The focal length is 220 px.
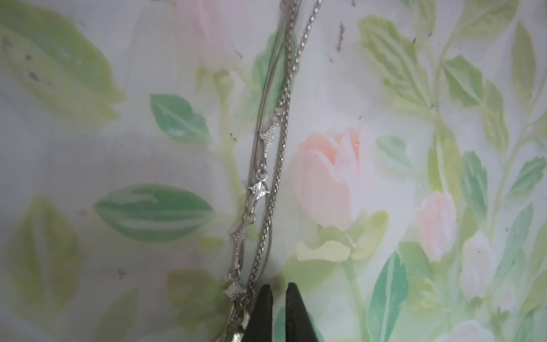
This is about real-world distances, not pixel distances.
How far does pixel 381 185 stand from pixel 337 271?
0.05m

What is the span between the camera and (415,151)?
0.384 ft

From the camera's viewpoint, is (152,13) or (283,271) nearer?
(152,13)

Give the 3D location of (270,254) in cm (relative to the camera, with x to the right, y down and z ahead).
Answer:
(-0.1, 3.4, 9.8)

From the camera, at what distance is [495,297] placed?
0.15 m

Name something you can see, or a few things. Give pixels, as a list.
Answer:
- necklace (262, 192)

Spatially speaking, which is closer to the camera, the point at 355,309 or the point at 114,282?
the point at 114,282

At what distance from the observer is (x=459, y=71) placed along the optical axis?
0.12 metres

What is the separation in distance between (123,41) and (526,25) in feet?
0.73

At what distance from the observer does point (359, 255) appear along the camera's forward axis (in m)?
0.11

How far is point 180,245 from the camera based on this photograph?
87 millimetres

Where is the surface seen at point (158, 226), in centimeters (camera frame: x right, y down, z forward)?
(-4.2, 1.9, 8.4)

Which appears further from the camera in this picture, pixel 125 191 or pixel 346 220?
pixel 346 220

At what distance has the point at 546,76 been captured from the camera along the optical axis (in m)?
0.15

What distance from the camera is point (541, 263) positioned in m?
0.17

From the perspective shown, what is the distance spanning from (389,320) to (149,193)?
0.446 ft

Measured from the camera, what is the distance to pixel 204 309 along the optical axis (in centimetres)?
9.1

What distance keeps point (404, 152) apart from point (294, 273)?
0.262 ft
